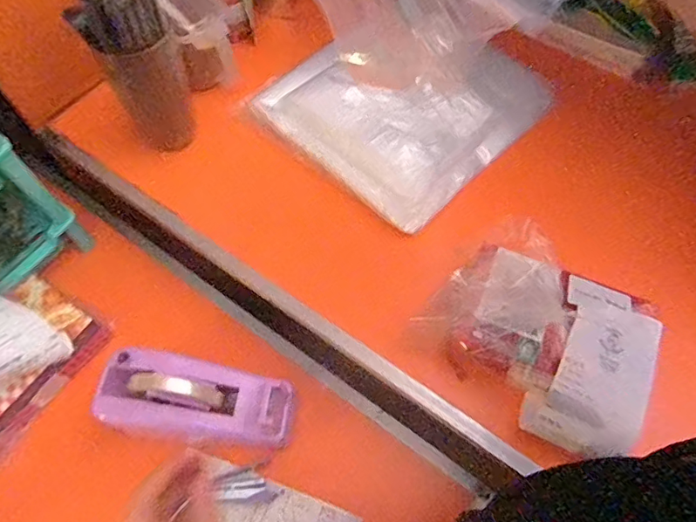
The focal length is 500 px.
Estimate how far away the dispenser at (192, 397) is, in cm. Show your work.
Endpoints: (98, 381), (294, 418)
Physical span ≈ 20.8 cm
Span in the image = √((294 − 98)² + (418 − 381)²) = 199 px
Distance = focal length × physical span / span in the image = 500 × 20.8 / 199 = 52.3 cm
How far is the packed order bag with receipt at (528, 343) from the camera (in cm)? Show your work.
Endpoints: (432, 296), (637, 442)
Physical span ≈ 23.8 cm
Span in the image = √((637 − 432)² + (442 − 296)²) = 252 px
Distance = focal length × physical span / span in the image = 500 × 23.8 / 252 = 47.2 cm
